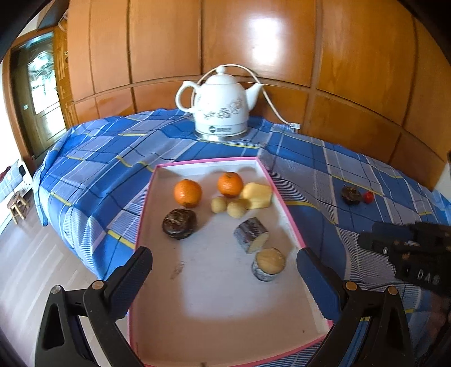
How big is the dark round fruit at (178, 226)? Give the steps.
True size ≈ 4.0 cm
Edges: (177, 239), (181, 208)
Apparent size = √((181 - 177)² + (239 - 208)²) = 31 px
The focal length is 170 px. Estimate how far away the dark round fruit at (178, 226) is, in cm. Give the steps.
Depth = focal length · true size / apparent size = 170 · 4.0 / 31 = 21.9 cm
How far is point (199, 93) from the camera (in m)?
0.39
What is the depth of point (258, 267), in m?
0.16
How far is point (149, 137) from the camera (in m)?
0.42
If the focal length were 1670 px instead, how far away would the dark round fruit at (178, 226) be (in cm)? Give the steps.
Depth = focal length · true size / apparent size = 1670 · 4.0 / 31 = 215.5 cm
